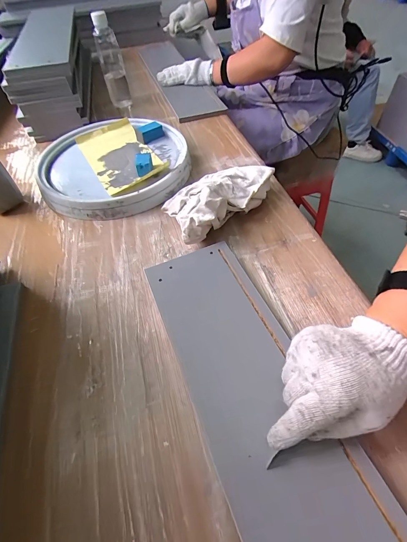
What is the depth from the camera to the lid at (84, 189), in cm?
57.2
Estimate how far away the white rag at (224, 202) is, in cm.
47.4
